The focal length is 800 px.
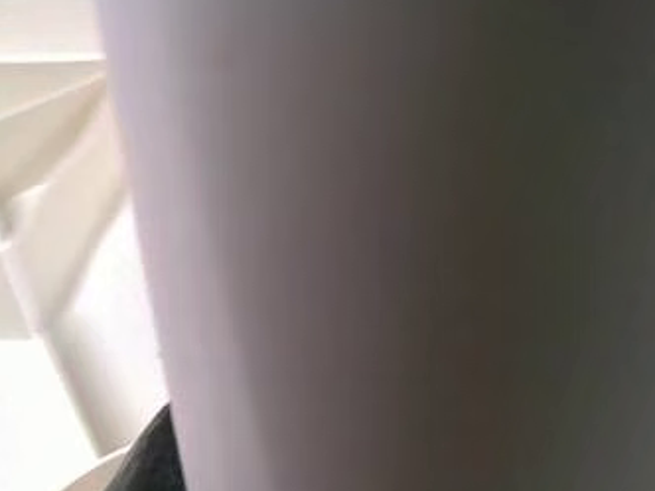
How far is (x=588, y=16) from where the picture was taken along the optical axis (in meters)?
0.04

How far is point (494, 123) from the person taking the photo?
4.6 cm

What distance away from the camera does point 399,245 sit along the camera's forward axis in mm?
50

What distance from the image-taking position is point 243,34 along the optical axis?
4.8cm

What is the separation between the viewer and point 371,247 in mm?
50

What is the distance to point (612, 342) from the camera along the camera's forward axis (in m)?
0.05

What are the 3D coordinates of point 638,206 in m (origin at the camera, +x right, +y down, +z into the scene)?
(0.018, -0.002, 0.047)

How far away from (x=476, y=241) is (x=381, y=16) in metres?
0.01

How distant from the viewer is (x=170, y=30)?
5.1 centimetres

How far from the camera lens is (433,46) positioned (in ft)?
0.15

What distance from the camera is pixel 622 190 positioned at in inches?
1.83

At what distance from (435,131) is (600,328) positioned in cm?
1.7

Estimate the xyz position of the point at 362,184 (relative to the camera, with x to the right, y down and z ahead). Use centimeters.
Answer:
(0.2, -0.4, 4.9)

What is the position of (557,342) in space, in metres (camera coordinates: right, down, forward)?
(0.015, 0.006, 0.051)
